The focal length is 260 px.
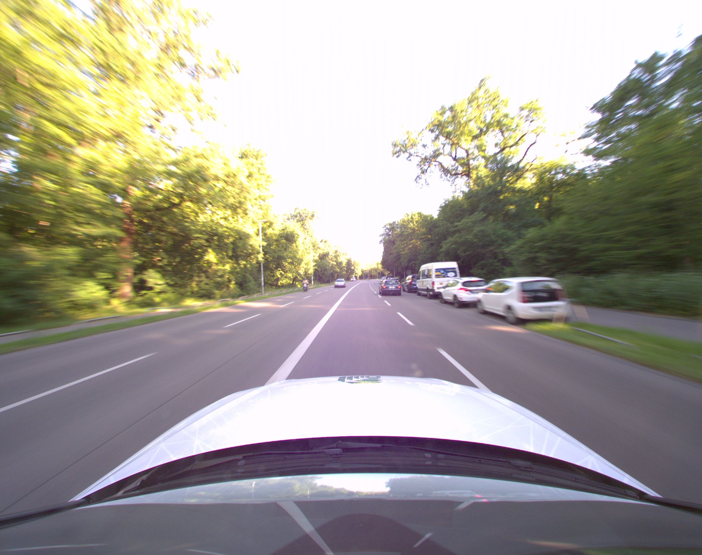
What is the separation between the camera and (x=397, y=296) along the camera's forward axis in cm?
2136

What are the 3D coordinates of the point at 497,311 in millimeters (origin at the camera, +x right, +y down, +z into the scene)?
(5044, 1241, 9376)

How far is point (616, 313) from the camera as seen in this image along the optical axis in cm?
875

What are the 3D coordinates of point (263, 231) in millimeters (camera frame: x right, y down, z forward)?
(-11452, -5428, 32662)

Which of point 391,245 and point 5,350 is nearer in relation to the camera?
point 5,350

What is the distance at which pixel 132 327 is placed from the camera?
8395 millimetres

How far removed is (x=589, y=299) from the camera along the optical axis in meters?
10.7

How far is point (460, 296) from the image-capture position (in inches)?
502

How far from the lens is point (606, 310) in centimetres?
954

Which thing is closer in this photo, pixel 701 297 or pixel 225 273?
pixel 701 297

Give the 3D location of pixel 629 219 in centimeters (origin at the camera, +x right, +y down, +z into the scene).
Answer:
(1042, -214, 1001)

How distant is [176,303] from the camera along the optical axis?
18896mm

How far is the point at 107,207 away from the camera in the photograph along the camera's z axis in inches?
460

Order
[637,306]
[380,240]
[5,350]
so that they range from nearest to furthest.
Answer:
[5,350]
[637,306]
[380,240]

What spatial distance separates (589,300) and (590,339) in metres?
6.69

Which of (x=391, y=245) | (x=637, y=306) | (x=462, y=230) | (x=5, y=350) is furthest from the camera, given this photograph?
(x=391, y=245)

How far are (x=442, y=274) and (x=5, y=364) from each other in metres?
18.0

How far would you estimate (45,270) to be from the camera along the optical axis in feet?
32.5

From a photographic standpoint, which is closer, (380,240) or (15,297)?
(15,297)

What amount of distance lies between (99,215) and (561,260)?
81.3 feet

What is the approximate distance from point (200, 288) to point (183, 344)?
59.3ft

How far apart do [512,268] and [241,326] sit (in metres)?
16.9

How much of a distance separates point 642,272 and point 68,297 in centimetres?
2376
